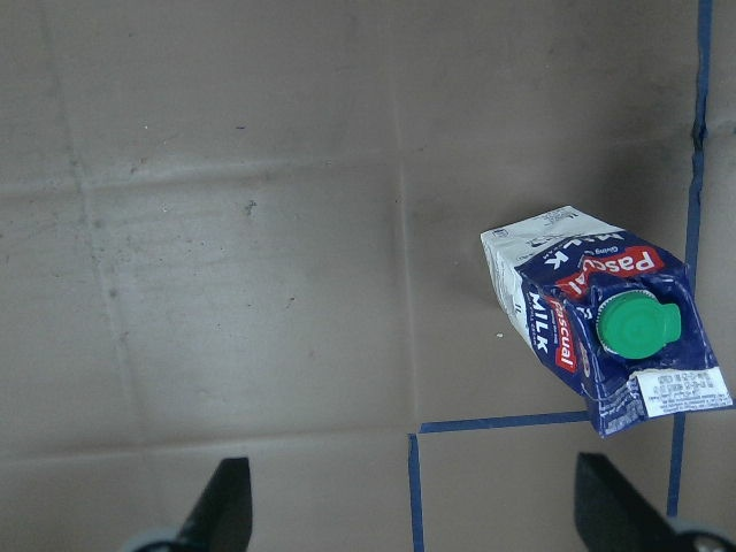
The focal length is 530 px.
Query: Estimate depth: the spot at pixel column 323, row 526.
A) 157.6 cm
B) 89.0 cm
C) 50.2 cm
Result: C) 50.2 cm
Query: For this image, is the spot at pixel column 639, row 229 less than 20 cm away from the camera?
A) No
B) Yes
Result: A) No
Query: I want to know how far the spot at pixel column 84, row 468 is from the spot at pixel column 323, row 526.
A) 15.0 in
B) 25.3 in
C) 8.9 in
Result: C) 8.9 in
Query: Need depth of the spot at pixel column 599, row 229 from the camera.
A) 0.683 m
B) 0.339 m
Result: B) 0.339 m
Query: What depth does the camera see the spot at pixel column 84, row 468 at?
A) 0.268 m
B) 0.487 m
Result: B) 0.487 m
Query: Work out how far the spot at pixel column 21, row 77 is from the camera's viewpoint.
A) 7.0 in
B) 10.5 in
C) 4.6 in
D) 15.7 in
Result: D) 15.7 in
